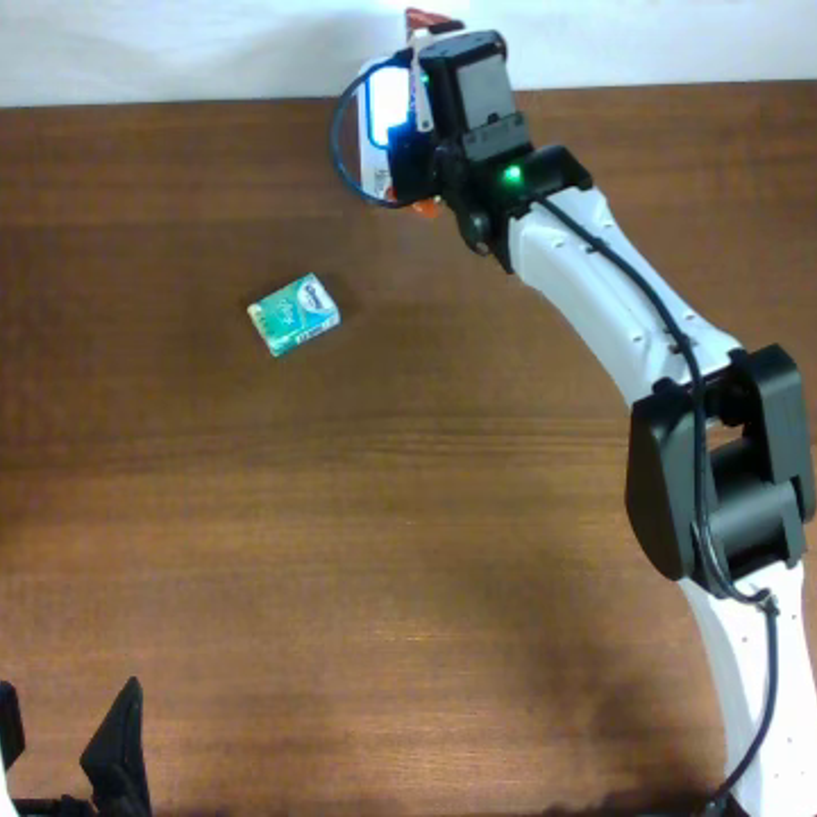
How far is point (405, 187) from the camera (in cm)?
85.5
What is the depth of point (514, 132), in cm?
73.1
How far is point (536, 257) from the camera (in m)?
0.671
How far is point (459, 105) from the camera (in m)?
0.724
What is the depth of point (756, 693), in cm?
63.0
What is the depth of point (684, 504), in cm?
56.6
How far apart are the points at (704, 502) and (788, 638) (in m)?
0.122
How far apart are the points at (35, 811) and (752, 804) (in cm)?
44.6
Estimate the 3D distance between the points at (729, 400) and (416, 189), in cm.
36.3
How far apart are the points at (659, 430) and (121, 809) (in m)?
0.348
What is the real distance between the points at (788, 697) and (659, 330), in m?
0.244
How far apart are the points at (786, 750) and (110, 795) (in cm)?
40.7
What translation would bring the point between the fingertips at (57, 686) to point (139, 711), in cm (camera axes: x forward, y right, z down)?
-1.4, 5.2, 1.1
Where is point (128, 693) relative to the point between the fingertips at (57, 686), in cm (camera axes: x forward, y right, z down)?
-2.7, 4.9, -0.3
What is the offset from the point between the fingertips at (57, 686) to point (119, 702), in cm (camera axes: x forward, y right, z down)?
-3.6, 4.6, -0.1
